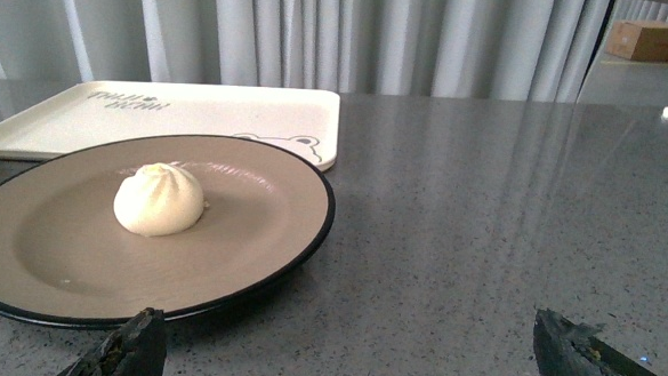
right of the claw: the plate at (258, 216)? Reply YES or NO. NO
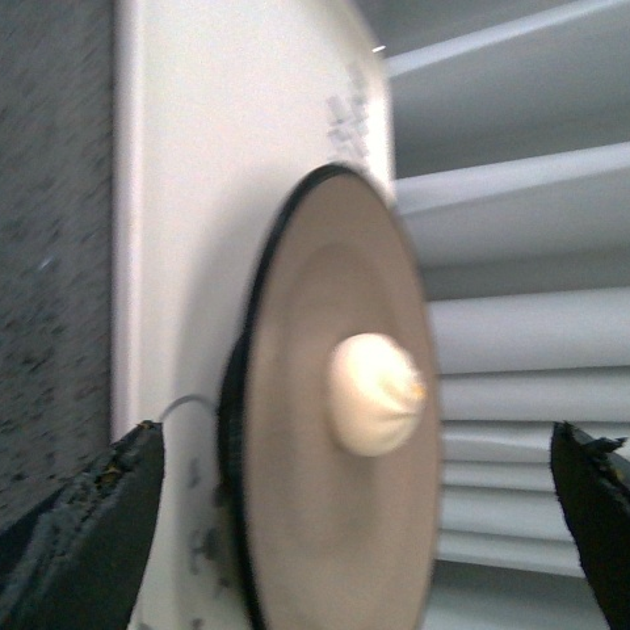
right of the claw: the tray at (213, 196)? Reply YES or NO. NO
